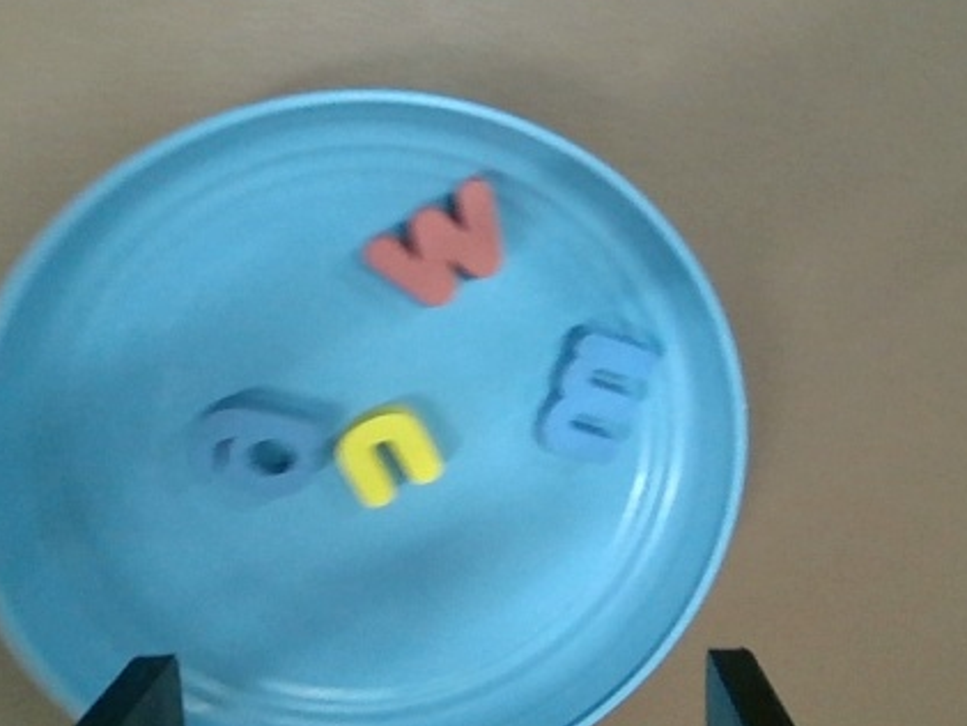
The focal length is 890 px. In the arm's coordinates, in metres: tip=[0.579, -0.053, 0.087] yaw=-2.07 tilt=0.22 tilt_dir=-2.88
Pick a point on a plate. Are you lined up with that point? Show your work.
Plate: at (350, 412)
Where the gripper would land: (415, 476)
Error right in the image ≈ -0.017 m
Error up in the image ≈ 0.018 m
Image right, in the arm's axes = (cos(yaw), sin(yaw)) = (cos(-2.07), sin(-2.07)) = (-0.479, -0.878)
Image up, in the arm's axes = (-sin(yaw), cos(yaw)) = (0.878, -0.479)
Move = error right * image right + error up * image up = -0.017 * (-0.479, -0.878) + 0.018 * (0.878, -0.479) = (0.024, 0.006) m
Target = tip + move = (0.579, -0.053) + (0.024, 0.006) = (0.603, -0.047) m
Length of the move = sqrt(0.024^2 + 0.006^2) = 0.025 m
Lined up (within 0.02 m)? 0.025 >= 0.02, so no
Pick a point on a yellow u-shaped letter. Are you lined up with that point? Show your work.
Yellow u-shaped letter: at (391, 428)
Where the gripper would land: (415, 476)
Error right in the image ≈ -0.006 m
Error up in the image ≈ 0.015 m
Image right, in the arm's axes = (cos(yaw), sin(yaw)) = (cos(-2.07), sin(-2.07)) = (-0.479, -0.878)
Image up, in the arm's axes = (-sin(yaw), cos(yaw)) = (0.878, -0.479)
Move = error right * image right + error up * image up = -0.006 * (-0.479, -0.878) + 0.015 * (0.878, -0.479) = (0.016, -0.002) m
Target = tip + move = (0.579, -0.053) + (0.016, -0.002) = (0.595, -0.055) m
Length of the move = sqrt(0.016^2 + (-0.002)^2) = 0.016 m
Lined up (within 0.02 m)? 0.016 < 0.02, so yes
